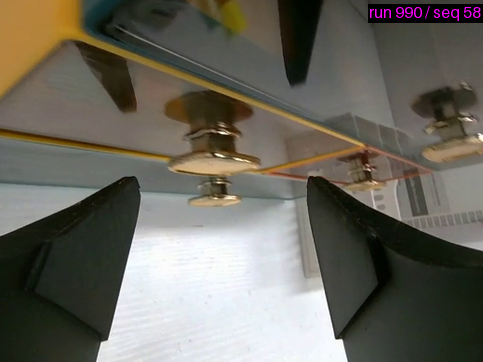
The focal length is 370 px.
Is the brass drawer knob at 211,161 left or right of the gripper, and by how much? left: 0.3 cm
